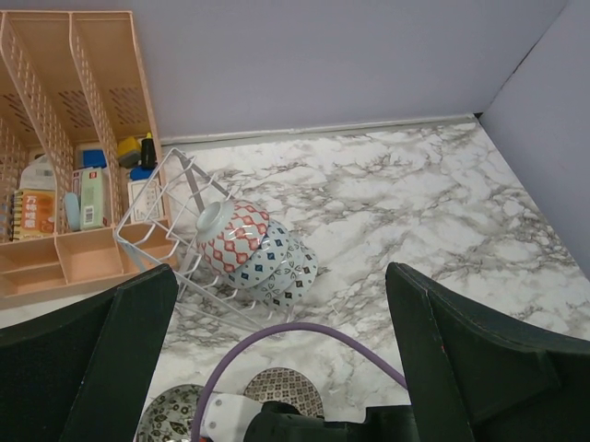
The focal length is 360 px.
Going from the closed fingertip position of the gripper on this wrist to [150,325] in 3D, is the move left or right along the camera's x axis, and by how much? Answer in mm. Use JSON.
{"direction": "left", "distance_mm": 44}

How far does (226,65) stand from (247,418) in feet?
1.918

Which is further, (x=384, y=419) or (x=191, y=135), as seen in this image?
(x=191, y=135)

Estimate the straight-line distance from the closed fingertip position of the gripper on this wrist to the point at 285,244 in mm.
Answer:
351

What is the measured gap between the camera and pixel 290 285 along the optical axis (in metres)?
0.515

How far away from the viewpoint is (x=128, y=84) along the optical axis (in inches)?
25.00

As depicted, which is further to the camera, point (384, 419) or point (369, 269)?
point (369, 269)

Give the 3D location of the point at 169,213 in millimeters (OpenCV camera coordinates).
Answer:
(-219, -22, 610)

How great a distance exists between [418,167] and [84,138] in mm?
721

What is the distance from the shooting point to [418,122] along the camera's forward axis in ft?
3.059

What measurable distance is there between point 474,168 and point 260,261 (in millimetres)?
657

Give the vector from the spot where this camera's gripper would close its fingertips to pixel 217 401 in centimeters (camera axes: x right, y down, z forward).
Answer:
(-7.1, 15.0, 19.5)

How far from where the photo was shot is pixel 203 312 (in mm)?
586

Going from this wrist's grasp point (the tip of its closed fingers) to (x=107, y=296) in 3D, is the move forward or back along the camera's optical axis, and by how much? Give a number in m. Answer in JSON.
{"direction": "back", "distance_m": 0.043}

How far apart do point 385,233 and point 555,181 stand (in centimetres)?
45.7

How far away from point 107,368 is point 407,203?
756mm

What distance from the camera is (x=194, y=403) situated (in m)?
0.510

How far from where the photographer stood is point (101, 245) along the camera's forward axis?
22.99 inches

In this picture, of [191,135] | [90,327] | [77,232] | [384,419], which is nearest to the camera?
[90,327]

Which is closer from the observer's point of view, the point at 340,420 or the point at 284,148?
the point at 340,420

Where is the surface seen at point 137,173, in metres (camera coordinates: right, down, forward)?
(-0.302, -0.099, 0.676)

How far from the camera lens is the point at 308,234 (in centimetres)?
70.9

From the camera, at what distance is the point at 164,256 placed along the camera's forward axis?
2.015ft

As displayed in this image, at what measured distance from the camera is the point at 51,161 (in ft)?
1.845

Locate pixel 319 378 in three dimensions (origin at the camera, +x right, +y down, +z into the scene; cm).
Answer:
(3.4, 24.4, 57.7)

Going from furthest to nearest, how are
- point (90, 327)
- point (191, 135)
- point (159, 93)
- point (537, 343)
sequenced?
point (191, 135) → point (159, 93) → point (90, 327) → point (537, 343)

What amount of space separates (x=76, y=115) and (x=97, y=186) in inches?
6.53
